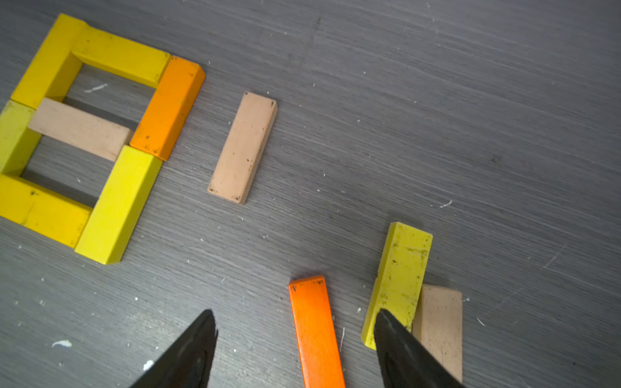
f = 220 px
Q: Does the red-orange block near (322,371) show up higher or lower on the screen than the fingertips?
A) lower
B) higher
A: A) lower
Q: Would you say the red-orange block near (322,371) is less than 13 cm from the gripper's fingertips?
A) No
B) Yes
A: B) Yes
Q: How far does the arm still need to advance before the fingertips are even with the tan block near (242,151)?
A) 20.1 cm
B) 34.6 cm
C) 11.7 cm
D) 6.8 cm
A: C) 11.7 cm
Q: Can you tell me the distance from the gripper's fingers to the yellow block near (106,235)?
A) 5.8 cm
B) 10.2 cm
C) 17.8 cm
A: C) 17.8 cm
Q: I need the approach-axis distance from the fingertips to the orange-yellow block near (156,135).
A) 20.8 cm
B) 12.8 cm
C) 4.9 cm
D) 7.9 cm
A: B) 12.8 cm
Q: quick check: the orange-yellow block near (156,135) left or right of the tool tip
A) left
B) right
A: A) left
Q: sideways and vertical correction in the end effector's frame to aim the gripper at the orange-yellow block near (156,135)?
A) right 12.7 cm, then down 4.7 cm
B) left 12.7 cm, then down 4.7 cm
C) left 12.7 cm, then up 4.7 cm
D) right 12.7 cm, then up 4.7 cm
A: C) left 12.7 cm, then up 4.7 cm
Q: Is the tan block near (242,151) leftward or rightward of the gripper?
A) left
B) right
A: A) left
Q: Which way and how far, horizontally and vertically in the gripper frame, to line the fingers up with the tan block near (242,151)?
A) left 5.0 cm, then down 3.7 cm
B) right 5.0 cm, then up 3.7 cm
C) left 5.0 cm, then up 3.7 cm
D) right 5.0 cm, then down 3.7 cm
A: C) left 5.0 cm, then up 3.7 cm
